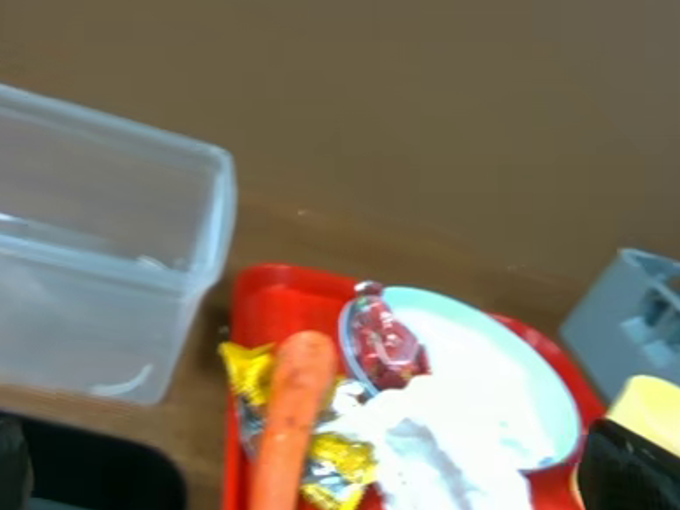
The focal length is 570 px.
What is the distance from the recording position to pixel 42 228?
1.357ft

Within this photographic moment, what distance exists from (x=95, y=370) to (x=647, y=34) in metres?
0.602

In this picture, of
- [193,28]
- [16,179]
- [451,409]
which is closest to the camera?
[451,409]

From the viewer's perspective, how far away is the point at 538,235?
68.9 centimetres

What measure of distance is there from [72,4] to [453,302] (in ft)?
1.458

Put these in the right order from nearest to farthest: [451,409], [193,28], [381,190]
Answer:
[451,409] < [193,28] < [381,190]

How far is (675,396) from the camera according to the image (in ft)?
1.189

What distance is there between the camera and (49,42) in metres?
0.528

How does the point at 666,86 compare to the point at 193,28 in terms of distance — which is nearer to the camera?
the point at 193,28

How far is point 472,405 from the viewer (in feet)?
1.212

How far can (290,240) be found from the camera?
54.6 centimetres

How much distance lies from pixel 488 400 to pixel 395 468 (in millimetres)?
97

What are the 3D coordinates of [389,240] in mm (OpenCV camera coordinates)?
(54, -16, 629)

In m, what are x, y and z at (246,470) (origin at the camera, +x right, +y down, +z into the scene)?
(-0.049, 0.113, 0.296)

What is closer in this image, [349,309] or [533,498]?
[533,498]

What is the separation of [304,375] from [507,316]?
1.008 feet

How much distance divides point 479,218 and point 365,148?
0.162 m

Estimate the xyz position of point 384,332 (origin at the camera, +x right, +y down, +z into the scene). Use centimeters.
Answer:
(3.2, 5.6, 41.5)

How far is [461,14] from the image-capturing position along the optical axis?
0.560 metres

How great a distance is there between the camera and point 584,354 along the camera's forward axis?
1.794 ft

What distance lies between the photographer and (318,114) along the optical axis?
59.1 cm

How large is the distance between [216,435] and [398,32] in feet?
1.386

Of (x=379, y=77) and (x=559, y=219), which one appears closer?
(x=379, y=77)
